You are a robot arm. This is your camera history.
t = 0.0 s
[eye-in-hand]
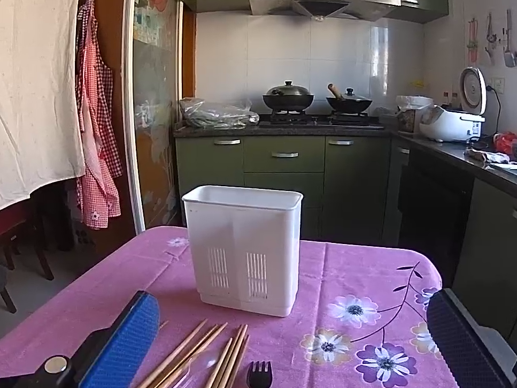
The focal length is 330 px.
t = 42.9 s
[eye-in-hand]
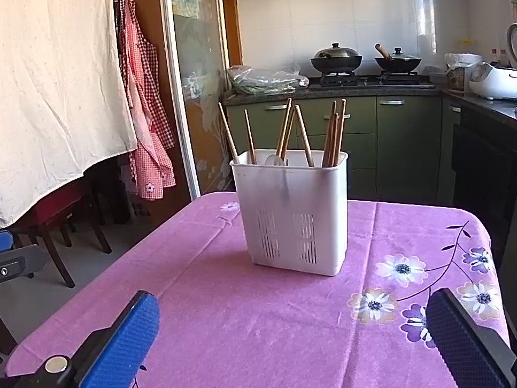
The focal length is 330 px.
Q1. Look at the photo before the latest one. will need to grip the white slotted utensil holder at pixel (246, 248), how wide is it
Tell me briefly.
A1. The breadth of the white slotted utensil holder at pixel (246, 248) is about 142 millimetres.

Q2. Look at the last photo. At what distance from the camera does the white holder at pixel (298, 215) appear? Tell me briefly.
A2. The white holder at pixel (298, 215) sits 412 millimetres from the camera.

